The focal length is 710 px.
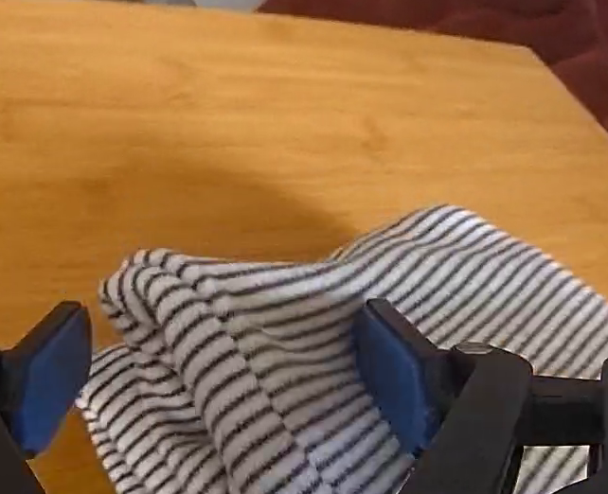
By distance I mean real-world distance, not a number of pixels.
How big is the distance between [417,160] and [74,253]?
0.18 metres

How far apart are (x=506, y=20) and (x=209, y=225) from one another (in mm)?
458

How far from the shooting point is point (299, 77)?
34.7cm

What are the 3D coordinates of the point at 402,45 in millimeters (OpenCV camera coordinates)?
(61, -120, 415)

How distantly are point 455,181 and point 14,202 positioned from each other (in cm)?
20.3

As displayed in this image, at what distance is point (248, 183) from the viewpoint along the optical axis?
27.9cm

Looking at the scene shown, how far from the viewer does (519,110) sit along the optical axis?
1.363 feet

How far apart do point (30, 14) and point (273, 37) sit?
0.13 meters

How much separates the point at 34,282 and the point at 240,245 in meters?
0.08

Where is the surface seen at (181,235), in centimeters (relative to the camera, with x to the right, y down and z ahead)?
(-4.3, -0.4, 24.6)

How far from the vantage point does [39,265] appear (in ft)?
0.70

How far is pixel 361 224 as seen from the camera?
0.29m

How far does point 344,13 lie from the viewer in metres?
0.68

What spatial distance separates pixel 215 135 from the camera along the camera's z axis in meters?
0.29

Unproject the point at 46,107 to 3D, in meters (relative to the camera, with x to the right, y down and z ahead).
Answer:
(-0.101, -0.054, 0.264)

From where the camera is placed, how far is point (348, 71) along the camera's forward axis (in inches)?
14.52

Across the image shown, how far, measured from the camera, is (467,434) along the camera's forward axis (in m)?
0.08

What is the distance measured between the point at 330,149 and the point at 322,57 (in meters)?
0.08
